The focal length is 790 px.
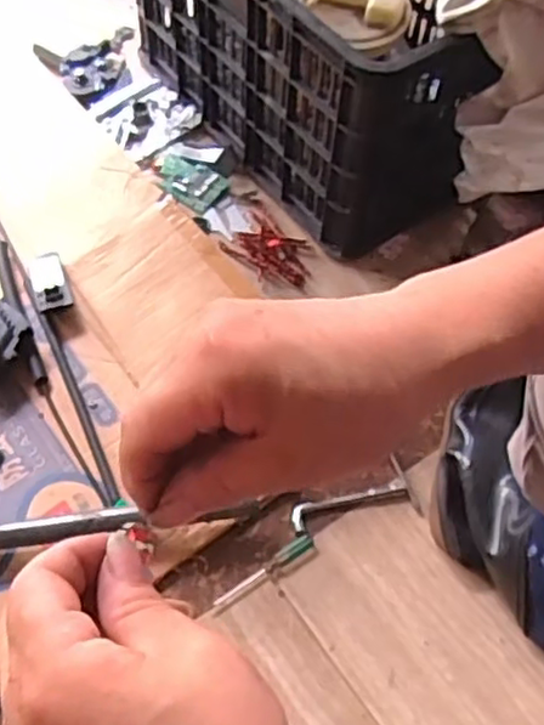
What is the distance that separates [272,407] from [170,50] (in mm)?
928

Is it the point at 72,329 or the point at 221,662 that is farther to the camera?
the point at 72,329

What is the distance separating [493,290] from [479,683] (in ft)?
1.756

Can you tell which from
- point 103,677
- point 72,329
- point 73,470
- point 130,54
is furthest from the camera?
point 130,54

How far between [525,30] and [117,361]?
1.711 feet

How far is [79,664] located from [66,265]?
753 mm

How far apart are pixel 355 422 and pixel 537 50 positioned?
2.013 feet

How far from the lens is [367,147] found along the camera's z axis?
840 mm

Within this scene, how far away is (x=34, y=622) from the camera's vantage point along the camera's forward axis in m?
0.241

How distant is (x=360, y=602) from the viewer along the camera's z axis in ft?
2.444

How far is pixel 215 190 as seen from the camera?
1.010m

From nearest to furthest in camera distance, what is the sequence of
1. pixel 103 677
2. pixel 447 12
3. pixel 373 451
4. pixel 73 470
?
1. pixel 103 677
2. pixel 373 451
3. pixel 447 12
4. pixel 73 470

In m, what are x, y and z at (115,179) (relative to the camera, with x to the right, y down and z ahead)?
(-0.195, -0.228, 0.966)

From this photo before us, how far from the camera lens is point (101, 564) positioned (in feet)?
0.911

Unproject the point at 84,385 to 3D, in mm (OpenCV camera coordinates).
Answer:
(-204, 24, 842)

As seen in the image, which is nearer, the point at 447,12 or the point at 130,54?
the point at 447,12

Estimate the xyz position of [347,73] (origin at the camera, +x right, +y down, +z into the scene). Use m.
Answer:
(0.071, -0.277, 0.756)

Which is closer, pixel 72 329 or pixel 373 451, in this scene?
pixel 373 451

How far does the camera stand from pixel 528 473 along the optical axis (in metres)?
0.589

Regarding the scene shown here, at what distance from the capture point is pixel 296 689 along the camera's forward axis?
0.710 m

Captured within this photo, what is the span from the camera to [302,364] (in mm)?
266

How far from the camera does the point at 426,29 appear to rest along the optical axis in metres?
1.110

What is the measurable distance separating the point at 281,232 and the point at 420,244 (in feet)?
0.576
